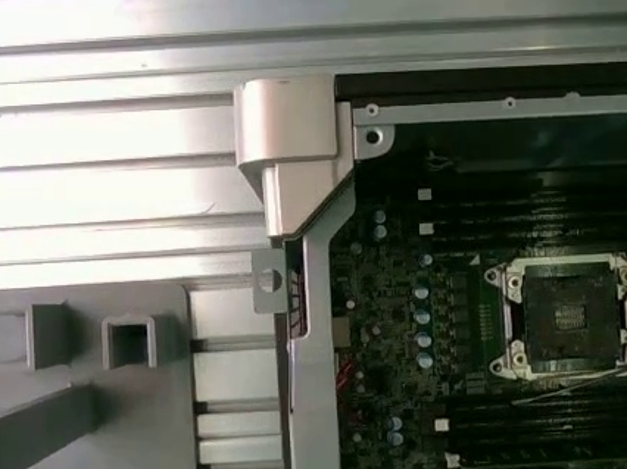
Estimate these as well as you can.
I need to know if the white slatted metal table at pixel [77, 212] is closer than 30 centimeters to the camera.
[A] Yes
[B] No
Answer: B
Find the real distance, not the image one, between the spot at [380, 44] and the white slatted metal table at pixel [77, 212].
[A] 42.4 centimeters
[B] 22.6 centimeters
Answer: B
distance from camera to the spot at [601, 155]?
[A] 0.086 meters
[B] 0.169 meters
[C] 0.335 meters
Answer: C
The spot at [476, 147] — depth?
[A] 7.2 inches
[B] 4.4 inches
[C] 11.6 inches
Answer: C
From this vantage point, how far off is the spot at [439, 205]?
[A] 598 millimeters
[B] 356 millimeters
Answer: B
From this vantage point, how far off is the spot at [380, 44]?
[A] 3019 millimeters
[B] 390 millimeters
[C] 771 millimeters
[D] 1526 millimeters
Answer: B
